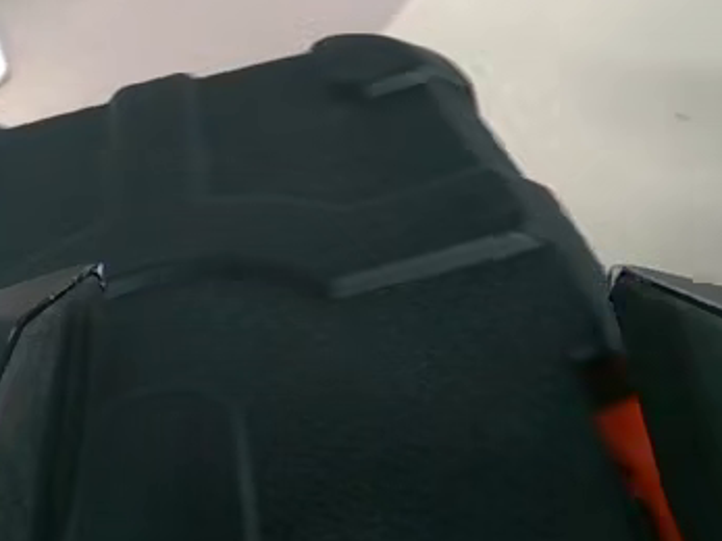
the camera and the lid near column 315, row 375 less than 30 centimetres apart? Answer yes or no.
yes
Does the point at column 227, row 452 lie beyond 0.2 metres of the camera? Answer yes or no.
no
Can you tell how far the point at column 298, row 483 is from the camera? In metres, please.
0.097 metres
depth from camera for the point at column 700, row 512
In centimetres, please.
8.5 centimetres
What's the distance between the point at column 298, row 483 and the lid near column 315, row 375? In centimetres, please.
1.6 centimetres
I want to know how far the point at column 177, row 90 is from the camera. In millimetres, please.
172 millimetres
